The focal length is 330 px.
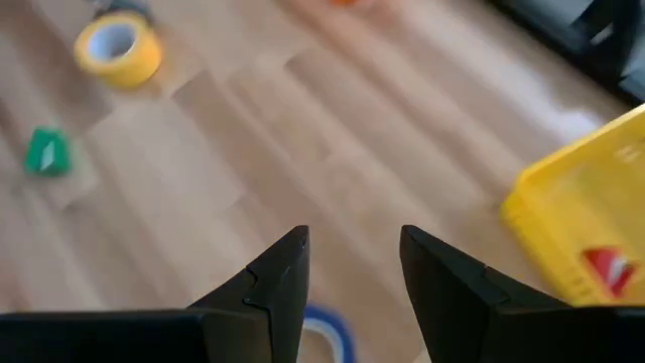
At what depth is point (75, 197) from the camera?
0.260m

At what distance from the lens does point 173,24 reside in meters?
0.310

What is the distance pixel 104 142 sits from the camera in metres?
0.274

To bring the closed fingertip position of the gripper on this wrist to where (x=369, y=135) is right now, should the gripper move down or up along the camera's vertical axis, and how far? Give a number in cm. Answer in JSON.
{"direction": "up", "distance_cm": 5.7}

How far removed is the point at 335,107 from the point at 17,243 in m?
0.271

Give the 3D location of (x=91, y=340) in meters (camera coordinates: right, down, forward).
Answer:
(-0.026, 0.017, 0.036)

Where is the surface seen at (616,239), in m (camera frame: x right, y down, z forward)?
(0.207, 0.041, 0.234)

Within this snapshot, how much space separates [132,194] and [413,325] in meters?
0.235

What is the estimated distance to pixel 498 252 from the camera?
236 millimetres

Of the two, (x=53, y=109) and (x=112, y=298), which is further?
(x=53, y=109)

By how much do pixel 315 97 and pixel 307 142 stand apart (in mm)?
43

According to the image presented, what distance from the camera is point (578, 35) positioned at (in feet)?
0.890

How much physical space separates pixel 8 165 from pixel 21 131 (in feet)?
0.104

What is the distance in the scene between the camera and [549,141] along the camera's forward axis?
26.1 cm

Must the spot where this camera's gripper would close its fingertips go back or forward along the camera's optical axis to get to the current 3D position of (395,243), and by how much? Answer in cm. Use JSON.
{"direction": "forward", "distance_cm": 13.2}

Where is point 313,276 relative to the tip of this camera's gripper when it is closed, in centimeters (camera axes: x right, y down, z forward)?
(-2.2, 4.9, 12.7)

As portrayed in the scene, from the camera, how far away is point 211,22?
12.20 inches

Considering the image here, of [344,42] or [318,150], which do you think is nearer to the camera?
[318,150]

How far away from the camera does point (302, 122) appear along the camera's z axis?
27.4cm

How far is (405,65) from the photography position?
28.8 centimetres

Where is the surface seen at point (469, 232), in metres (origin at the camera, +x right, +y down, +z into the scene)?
(0.102, 0.037, 0.241)

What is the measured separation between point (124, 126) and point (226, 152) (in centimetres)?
9.5

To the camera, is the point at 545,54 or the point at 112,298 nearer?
the point at 112,298

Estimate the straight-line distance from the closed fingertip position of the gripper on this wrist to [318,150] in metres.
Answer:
0.164

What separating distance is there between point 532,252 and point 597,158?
3.63 inches
